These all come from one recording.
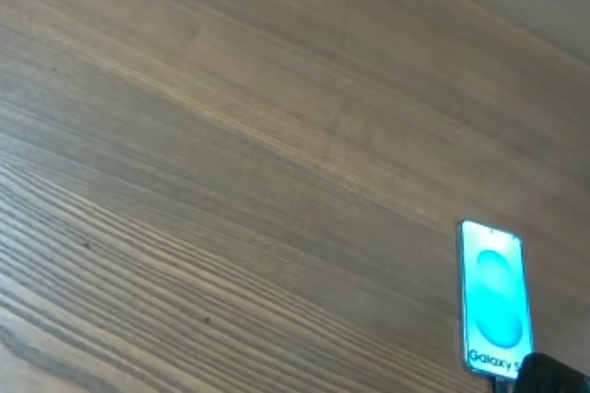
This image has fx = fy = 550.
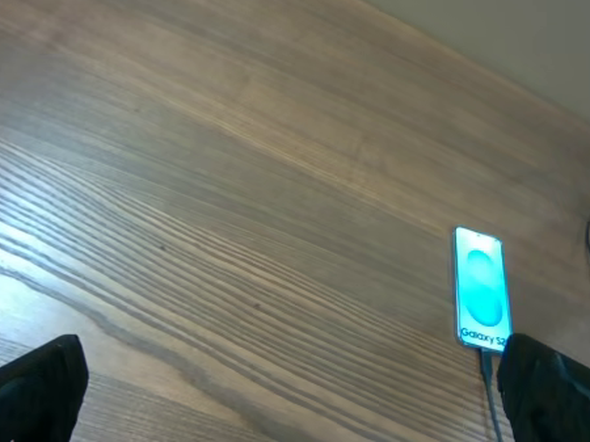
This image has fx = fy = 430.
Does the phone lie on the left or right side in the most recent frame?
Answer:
Right
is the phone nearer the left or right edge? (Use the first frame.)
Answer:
Right
